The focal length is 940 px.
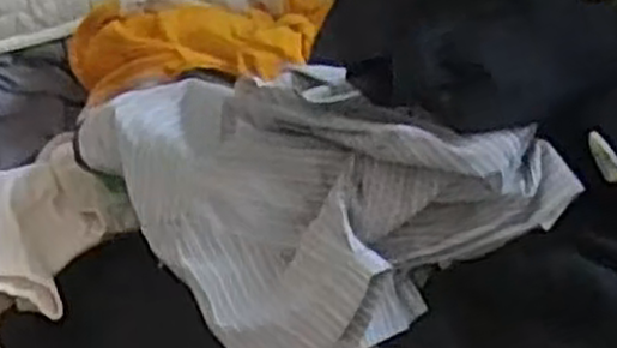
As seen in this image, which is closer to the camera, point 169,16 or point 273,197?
point 273,197

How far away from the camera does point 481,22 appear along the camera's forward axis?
63.2 cm

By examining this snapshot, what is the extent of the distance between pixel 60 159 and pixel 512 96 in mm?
347

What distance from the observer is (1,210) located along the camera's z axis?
668 mm

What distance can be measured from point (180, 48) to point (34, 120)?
156 millimetres

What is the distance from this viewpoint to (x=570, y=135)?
24.48 inches

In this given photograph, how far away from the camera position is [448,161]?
57.4 cm

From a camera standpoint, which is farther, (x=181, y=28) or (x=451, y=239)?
(x=181, y=28)

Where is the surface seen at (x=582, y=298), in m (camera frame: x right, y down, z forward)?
(0.159, 0.072, 0.554)

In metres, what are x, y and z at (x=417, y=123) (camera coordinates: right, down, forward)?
(0.068, -0.032, 0.590)

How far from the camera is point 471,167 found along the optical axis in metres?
0.575

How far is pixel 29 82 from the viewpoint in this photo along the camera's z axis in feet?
2.599

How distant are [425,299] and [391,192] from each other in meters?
0.075

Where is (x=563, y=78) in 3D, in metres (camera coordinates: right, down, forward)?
(0.169, -0.063, 0.634)

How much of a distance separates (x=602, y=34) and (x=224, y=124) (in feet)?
0.871

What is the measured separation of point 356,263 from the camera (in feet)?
1.785

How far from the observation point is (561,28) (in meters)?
0.650

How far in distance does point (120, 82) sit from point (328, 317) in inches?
12.02

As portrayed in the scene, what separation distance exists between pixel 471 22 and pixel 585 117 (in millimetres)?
97

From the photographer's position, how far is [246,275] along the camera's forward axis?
58.0 centimetres
